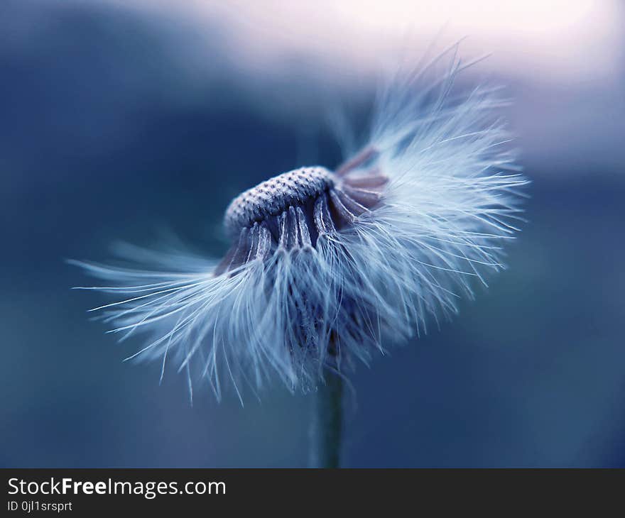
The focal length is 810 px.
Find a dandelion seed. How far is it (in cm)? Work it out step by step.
Location: (337, 249)
Opposite edges: (135, 355), (508, 139)
Size in pixels = sqrt((508 - 135)^2 + (355 - 139)^2) = 431 px
Real size ≈ 3.0 cm
Depth = focal length * real size / size in pixels = 810 * 3.0 / 431 = 5.6 cm
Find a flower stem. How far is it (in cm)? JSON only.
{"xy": [327, 423], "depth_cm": 5.8}
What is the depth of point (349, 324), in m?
0.054
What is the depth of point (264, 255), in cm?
5.4
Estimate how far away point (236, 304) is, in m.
0.055
